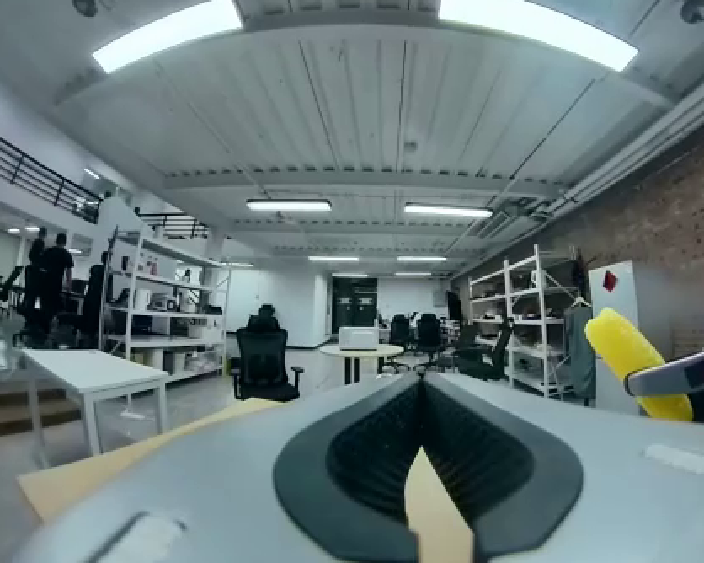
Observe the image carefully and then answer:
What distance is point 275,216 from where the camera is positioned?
4612 millimetres

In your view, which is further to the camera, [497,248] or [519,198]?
[497,248]

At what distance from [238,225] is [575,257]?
18.708 ft

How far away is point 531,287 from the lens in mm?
3026

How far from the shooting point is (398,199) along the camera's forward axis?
3.621 metres

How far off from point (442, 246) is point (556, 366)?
3144 millimetres

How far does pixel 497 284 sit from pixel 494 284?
0.333 feet

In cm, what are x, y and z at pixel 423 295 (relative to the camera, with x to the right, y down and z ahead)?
(158.5, 34.2, 552.7)

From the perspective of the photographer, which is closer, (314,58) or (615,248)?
(314,58)

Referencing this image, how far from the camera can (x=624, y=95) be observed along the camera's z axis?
0.955 m

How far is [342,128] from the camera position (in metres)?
2.201

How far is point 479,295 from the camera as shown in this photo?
15.809 ft

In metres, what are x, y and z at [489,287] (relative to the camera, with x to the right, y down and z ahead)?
(2.692, 0.166, 4.530)

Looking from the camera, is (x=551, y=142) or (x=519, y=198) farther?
(x=519, y=198)

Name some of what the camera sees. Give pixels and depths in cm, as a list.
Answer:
- corn cob (625, 354): 15.9 cm

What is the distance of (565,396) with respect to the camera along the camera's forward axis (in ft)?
7.151

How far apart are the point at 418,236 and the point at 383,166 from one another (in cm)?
222.3

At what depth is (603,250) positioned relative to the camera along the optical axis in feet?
6.491
